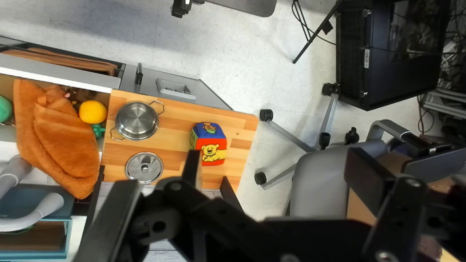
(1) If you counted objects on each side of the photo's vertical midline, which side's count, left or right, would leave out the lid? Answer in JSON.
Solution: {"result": "right"}
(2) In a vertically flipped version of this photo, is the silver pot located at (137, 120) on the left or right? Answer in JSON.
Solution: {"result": "left"}
